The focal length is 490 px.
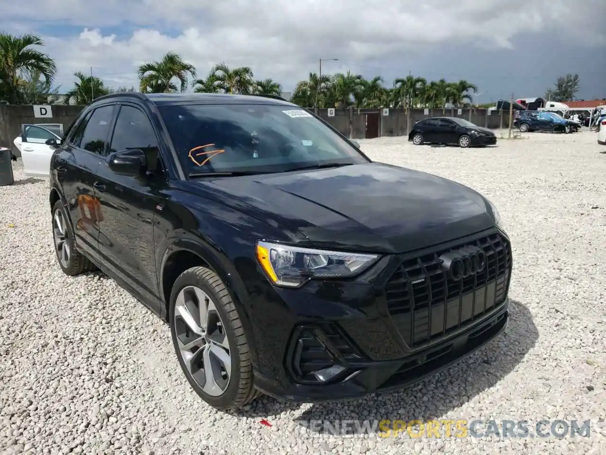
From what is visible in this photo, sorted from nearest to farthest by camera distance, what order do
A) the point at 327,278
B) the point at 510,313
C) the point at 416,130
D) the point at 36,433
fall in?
1. the point at 327,278
2. the point at 36,433
3. the point at 510,313
4. the point at 416,130

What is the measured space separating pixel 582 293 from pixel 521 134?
35326 millimetres

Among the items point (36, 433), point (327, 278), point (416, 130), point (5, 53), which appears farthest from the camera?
point (416, 130)

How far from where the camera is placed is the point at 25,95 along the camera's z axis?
966 inches

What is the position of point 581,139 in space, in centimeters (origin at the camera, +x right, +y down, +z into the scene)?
(1705, -541, 3008)

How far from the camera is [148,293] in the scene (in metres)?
3.44

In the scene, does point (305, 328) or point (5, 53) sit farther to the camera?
point (5, 53)

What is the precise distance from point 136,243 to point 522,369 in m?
2.77

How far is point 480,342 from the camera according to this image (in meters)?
2.78

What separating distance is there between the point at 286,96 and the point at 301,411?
37141 millimetres

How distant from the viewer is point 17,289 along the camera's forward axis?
487cm

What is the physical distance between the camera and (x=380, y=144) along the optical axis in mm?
27953

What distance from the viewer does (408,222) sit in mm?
2496

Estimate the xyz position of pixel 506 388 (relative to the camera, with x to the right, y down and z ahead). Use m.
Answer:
(1.26, 1.00, 3.04)

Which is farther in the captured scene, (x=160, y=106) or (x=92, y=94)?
(x=92, y=94)

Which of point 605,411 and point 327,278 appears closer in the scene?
point 327,278

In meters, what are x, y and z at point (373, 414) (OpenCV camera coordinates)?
(0.41, 1.08, 2.85)

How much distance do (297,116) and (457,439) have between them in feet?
8.85

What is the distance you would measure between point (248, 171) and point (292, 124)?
0.91 m

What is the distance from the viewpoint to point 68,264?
5.11m

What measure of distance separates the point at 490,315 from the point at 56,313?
358 cm

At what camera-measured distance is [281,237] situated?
2.34 meters

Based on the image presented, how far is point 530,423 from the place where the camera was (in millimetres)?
2729
